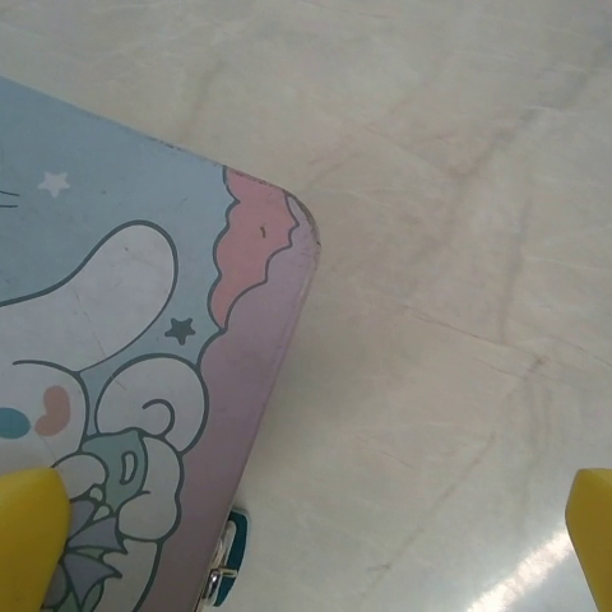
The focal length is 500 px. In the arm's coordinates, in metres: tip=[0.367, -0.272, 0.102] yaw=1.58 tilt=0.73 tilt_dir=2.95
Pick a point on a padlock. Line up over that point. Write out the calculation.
Padlock: at (231, 551)
Where the gripper would land: (273, 470)
Error right in the picture ≈ -0.013 m
Error up in the picture ≈ -0.026 m
Picture right, in the arm's axes = (cos(yaw), sin(yaw)) = (cos(1.58), sin(1.58)) = (-0.009, 1.000)
Picture up, in the arm's axes = (-sin(yaw), cos(yaw)) = (-1.000, -0.009)
Move = error right × picture right + error up × picture up = -0.013 × (-0.009, 1.000) + (-0.026) × (-1.000, -0.009) = (0.026, -0.013) m
Goal = tip + move = (0.367, -0.272) + (0.026, -0.013) = (0.393, -0.285) m
Distance to move = √(0.026² + (-0.013)²) = 0.029 m
Already lined up (within 0.02 m)? 0.029 ≥ 0.02, so no
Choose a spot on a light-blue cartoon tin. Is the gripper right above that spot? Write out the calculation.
Light-blue cartoon tin: at (78, 332)
Where the gripper would land: (273, 470)
Error right in the picture ≈ -0.047 m
Error up in the picture ≈ 0.030 m
Picture right, in the arm's axes = (cos(yaw), sin(yaw)) = (cos(1.58), sin(1.58)) = (-0.009, 1.000)
Picture up, in the arm's axes = (-sin(yaw), cos(yaw)) = (-1.000, -0.009)
Move = error right × picture right + error up × picture up = -0.047 × (-0.009, 1.000) + 0.030 × (-1.000, -0.009) = (-0.030, -0.047) m
Goal = tip + move = (0.367, -0.272) + (-0.030, -0.047) = (0.337, -0.319) m
Distance to move = √((-0.030)² + (-0.047)²) = 0.056 m
Lined up (within 0.02 m)? 0.056 ≥ 0.02, so no
